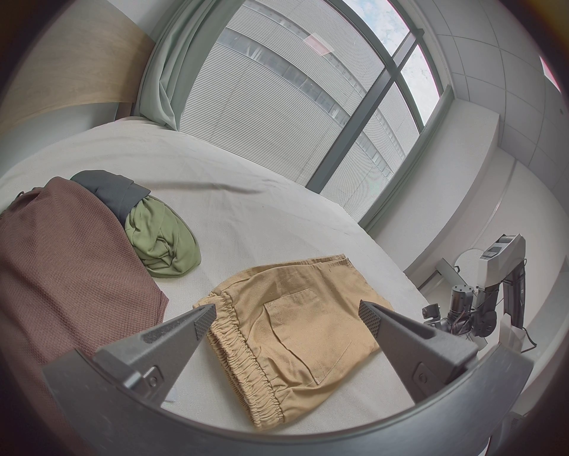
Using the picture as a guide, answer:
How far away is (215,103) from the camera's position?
77.4 cm

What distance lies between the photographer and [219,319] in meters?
0.129

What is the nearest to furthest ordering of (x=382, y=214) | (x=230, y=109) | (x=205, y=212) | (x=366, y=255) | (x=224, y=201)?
(x=205, y=212), (x=224, y=201), (x=366, y=255), (x=230, y=109), (x=382, y=214)

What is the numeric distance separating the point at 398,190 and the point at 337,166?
100.2 centimetres

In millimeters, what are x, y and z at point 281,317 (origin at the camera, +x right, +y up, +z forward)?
(-5, -121, 193)

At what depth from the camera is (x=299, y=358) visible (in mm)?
144

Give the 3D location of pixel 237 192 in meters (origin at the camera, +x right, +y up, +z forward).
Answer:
(-0.154, 0.117, 0.481)

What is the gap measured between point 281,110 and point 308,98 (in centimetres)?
25.5

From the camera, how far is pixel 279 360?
0.133m

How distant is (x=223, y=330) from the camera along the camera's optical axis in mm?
124

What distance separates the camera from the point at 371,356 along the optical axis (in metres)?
0.227

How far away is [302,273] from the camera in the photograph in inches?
11.19

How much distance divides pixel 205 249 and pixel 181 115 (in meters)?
1.009

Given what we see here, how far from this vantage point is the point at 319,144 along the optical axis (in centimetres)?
128.7

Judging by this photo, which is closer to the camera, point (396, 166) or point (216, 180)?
point (216, 180)

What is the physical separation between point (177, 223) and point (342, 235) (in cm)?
72.3

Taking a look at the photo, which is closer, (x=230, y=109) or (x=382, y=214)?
(x=230, y=109)

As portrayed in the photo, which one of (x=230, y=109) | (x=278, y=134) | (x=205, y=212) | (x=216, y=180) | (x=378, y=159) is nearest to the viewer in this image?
(x=205, y=212)

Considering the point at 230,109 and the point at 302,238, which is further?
the point at 230,109

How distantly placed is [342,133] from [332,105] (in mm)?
288

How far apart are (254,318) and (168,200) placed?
0.288 m

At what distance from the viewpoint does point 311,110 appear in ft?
3.471

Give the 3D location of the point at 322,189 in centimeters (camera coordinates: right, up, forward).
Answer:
(37.4, 38.9, 147.0)
